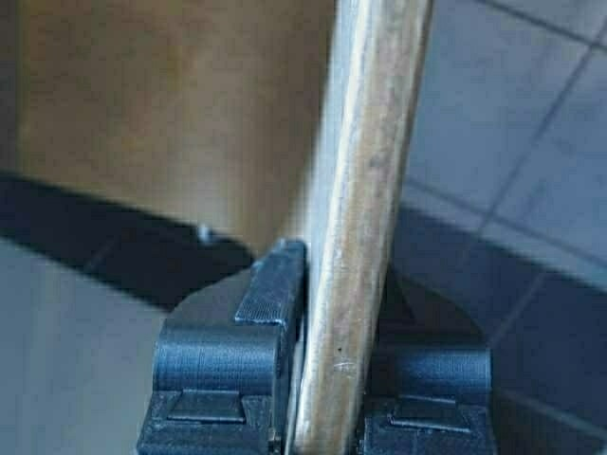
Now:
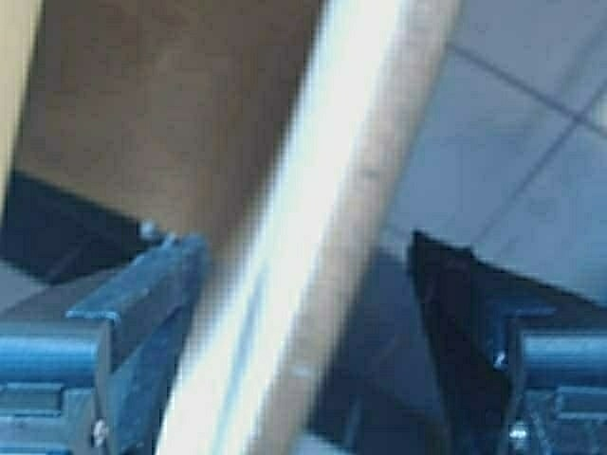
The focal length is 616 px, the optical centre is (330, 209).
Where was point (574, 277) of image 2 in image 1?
out of view
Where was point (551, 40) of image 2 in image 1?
out of view
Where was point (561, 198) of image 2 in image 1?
out of view
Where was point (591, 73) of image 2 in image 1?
out of view
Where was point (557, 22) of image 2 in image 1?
out of view
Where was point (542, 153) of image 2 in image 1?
out of view
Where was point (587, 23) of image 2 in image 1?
out of view
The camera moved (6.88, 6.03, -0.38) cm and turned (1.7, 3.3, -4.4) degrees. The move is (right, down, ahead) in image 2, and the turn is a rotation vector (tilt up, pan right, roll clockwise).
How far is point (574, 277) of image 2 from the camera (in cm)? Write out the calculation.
Match in image 1: out of view, so can't triangulate
Depth ~ 92.7 cm
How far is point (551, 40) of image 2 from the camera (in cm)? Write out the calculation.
Match in image 1: out of view, so can't triangulate
Depth ~ 75.8 cm
